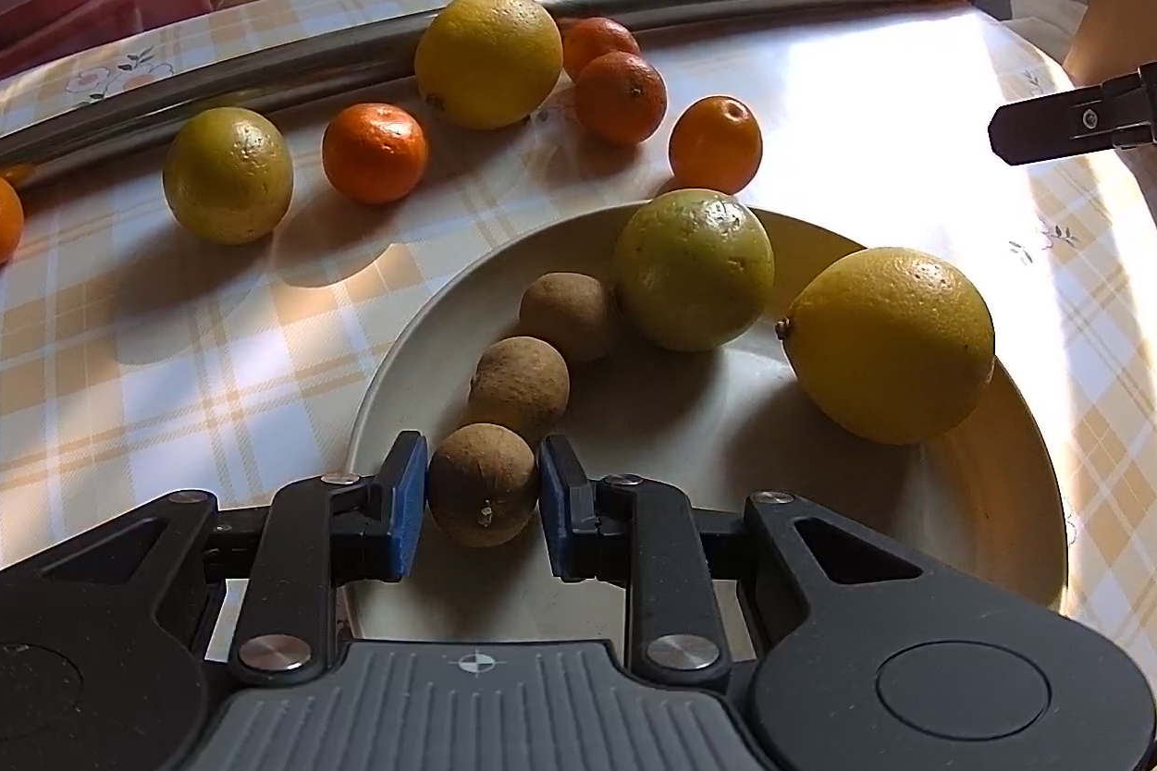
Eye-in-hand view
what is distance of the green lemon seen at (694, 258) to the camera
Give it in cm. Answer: 17.9
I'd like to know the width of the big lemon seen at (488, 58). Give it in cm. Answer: 5.4
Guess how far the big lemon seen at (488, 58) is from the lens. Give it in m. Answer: 0.251
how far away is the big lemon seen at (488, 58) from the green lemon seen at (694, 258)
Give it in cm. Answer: 11.9
